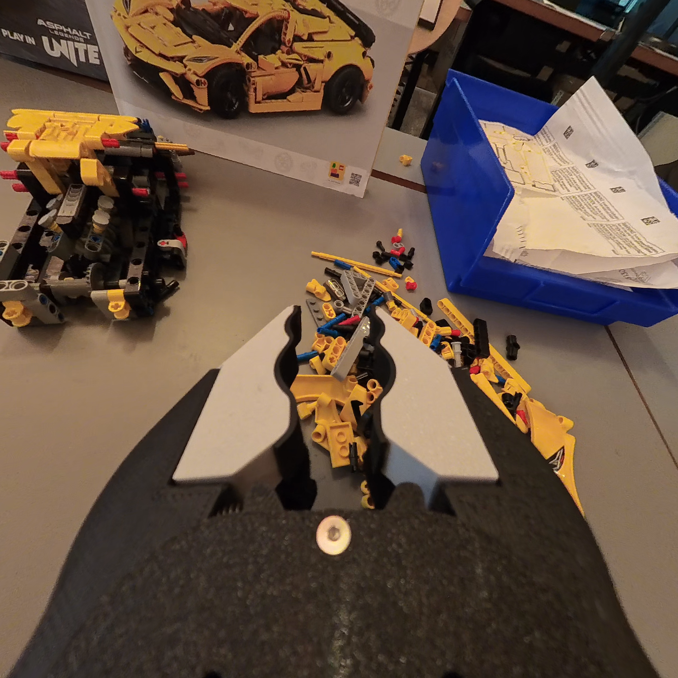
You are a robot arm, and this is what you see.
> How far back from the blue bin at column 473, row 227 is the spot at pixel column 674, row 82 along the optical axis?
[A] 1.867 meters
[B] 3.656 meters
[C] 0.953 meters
C
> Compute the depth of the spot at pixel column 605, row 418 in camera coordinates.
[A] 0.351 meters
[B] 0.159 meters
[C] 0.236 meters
C
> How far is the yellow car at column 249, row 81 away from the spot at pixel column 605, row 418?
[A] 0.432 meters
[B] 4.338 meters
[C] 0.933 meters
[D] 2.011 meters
A
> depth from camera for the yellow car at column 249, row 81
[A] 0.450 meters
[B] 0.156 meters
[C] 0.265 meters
C
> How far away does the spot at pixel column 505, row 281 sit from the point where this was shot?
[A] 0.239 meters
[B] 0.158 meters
A
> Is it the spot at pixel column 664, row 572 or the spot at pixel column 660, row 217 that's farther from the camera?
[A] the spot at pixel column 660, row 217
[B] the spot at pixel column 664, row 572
A
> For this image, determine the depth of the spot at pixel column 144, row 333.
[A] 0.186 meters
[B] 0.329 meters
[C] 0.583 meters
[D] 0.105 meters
A
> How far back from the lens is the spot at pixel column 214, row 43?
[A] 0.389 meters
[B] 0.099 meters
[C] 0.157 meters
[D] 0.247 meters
D
